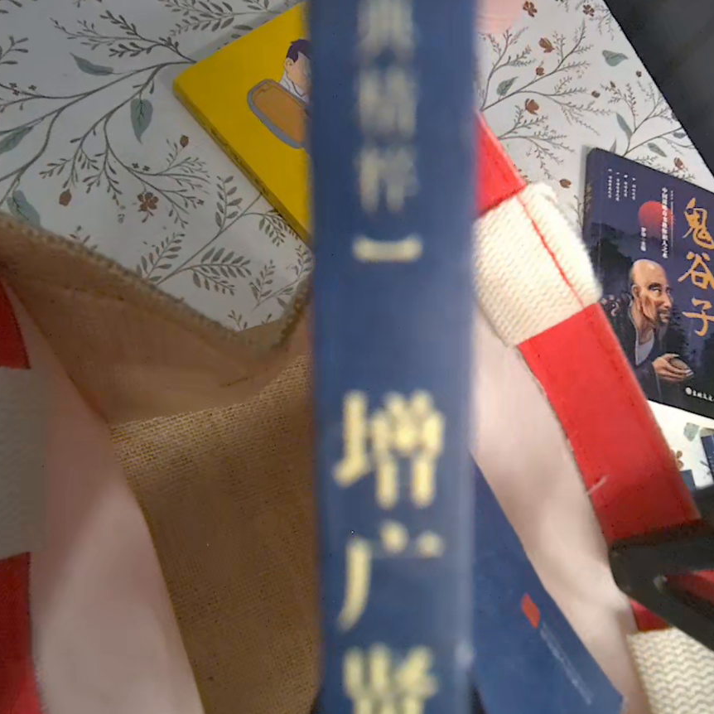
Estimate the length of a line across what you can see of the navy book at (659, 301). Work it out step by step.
True size ≈ 20.5 cm
Edges: (654, 169), (663, 403)
Apparent size = sqrt((663 - 654)^2 + (403 - 169)^2) = 234 px
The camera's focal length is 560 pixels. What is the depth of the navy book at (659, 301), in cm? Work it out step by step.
Distance = focal length * true size / apparent size = 560 * 20.5 / 234 = 49.1 cm
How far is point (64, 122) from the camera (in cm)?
36.4
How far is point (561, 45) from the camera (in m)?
0.538
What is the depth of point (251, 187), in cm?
39.3
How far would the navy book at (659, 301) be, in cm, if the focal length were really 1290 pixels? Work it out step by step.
Distance = focal length * true size / apparent size = 1290 * 20.5 / 234 = 113.0 cm
